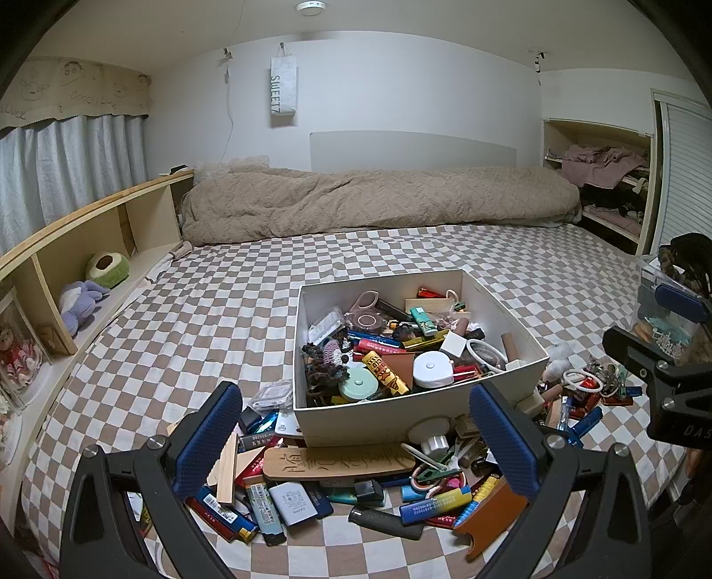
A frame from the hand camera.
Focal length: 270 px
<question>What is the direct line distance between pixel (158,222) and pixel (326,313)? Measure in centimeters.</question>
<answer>91.6 cm</answer>
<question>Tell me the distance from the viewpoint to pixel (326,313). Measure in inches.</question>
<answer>19.1 in</answer>
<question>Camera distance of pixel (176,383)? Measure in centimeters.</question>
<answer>38.7 cm</answer>
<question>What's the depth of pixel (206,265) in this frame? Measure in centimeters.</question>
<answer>79.9 cm</answer>
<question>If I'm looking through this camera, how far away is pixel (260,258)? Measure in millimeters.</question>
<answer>853 mm</answer>
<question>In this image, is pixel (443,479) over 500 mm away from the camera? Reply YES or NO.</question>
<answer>NO</answer>
